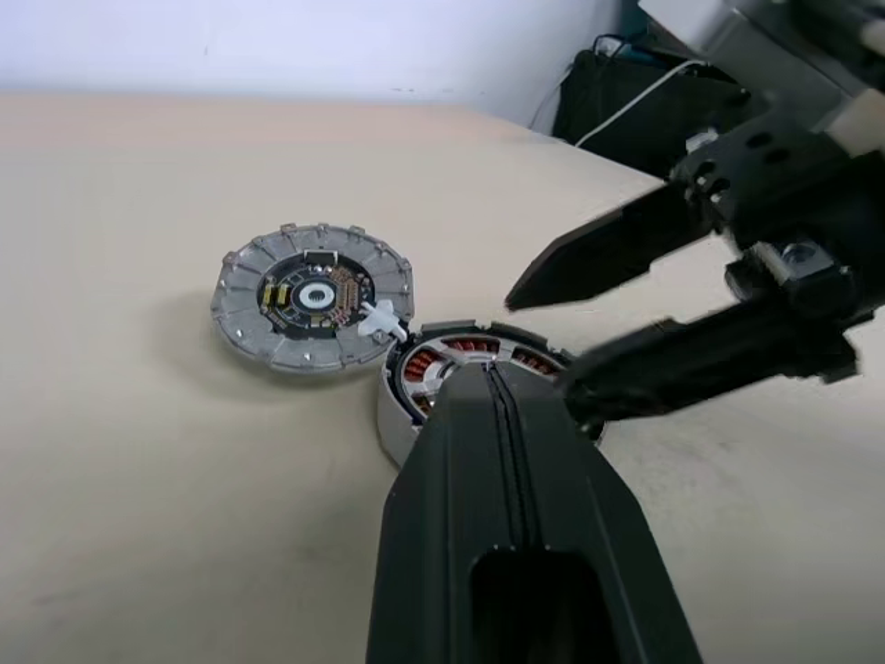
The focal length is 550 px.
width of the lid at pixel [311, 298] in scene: 8.6 cm
